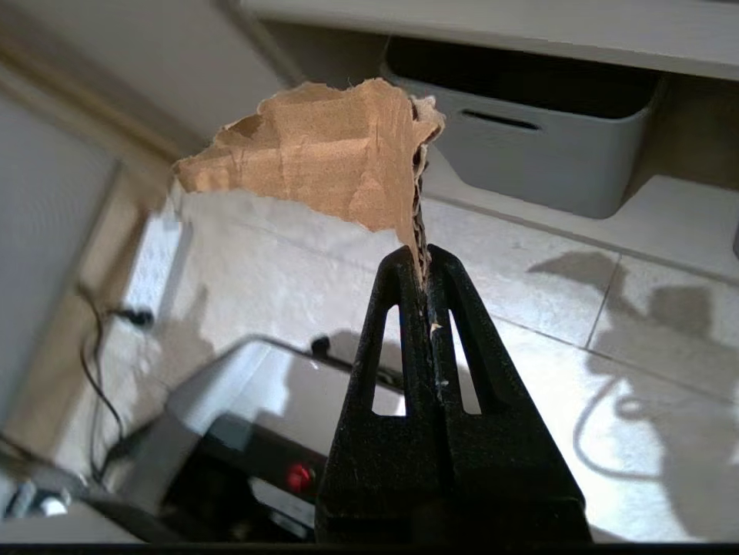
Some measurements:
The estimated distance from the white power strip at 158,260 to the torn brown cardboard scrap at 326,151 is 37.6 inches.
The longest visible dimension of the white power strip is 8.2 inches.
Of the torn brown cardboard scrap and the white power strip, the one farther from the camera is the white power strip.
